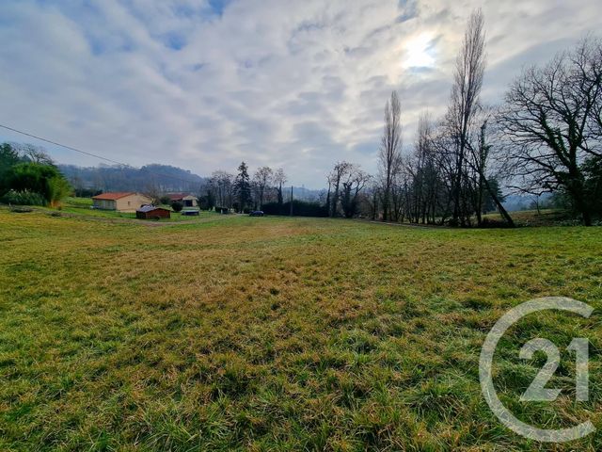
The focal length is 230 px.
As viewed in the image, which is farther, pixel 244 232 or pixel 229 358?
pixel 244 232

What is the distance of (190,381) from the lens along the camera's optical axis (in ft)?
7.45

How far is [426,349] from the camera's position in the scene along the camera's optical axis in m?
2.43

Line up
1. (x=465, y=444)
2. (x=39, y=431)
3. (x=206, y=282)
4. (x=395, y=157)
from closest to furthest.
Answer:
(x=465, y=444) < (x=39, y=431) < (x=206, y=282) < (x=395, y=157)

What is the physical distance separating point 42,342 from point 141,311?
3.58 feet

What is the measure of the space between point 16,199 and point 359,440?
39.5m

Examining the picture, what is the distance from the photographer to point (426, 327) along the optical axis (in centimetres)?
284

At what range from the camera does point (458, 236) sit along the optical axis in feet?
29.1

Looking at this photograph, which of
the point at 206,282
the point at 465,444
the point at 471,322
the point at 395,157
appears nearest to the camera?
the point at 465,444

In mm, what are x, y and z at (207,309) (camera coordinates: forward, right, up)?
(3738, -1524, -1356)

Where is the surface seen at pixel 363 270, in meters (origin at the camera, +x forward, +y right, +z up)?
(5.15, 1.40, -1.00)

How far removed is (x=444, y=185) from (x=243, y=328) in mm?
27265

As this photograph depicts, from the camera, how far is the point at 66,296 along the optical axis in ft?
14.9

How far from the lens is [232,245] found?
10.3 m

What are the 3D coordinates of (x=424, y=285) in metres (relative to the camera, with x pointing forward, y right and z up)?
(4.04, 2.18, -1.05)

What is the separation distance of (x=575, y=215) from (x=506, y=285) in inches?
760

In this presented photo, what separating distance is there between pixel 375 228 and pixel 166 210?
28737mm

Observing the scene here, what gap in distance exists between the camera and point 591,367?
196 centimetres

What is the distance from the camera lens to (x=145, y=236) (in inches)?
548

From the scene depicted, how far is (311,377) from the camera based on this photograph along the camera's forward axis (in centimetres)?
224

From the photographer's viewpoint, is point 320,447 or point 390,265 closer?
point 320,447

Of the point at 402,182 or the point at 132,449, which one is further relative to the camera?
the point at 402,182

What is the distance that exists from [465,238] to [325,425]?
8.70 meters
